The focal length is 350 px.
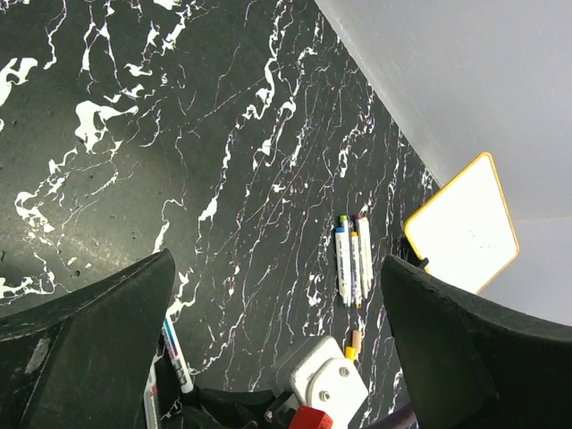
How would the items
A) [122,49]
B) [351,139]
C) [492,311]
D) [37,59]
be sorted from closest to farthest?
[492,311]
[37,59]
[122,49]
[351,139]

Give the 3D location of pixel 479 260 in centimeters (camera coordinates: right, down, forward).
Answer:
(40.8, 8.9, 70.9)

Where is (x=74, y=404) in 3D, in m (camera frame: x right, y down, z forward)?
(-0.047, 0.043, 0.079)

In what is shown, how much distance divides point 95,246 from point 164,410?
0.15m

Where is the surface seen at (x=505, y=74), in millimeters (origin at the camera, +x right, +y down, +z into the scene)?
(353, -223, 541)

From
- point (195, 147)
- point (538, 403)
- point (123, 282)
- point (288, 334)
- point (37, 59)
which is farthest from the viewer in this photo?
point (288, 334)

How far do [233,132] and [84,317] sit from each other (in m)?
0.31

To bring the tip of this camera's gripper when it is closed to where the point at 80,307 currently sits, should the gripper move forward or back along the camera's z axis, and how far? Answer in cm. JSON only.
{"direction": "back", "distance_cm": 6.2}

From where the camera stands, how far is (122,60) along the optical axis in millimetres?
285

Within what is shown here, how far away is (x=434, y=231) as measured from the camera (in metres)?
0.63

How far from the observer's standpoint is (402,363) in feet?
0.40

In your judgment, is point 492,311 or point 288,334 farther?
point 288,334

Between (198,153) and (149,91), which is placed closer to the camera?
(149,91)

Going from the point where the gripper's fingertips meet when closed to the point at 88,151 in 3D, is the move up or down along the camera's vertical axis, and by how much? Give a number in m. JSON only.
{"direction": "up", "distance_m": 0.068}

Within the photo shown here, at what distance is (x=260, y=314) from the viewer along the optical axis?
1.245 ft

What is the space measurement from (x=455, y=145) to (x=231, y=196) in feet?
1.83

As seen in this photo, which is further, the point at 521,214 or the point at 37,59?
the point at 521,214

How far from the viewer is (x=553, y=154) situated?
0.66m

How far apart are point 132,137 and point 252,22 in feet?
0.70

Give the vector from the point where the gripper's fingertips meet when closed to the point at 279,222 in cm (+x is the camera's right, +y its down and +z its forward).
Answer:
(0.1, -1.2, 26.1)

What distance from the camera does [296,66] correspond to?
452 mm

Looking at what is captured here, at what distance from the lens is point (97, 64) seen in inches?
10.65

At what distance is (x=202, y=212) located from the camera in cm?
33.4

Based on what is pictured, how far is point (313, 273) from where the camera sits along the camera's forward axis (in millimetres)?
451

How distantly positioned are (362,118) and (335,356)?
1.494 ft

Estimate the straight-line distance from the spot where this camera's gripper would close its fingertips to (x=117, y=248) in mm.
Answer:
176

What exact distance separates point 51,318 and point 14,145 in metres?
0.21
